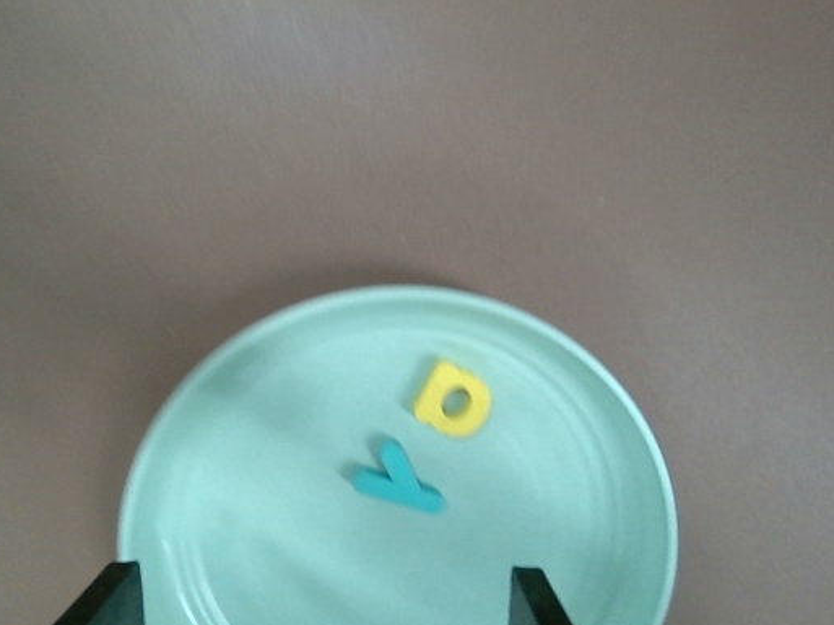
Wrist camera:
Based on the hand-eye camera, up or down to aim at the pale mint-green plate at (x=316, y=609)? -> down
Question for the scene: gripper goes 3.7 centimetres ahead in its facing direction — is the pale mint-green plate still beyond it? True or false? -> true
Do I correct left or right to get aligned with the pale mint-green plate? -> left
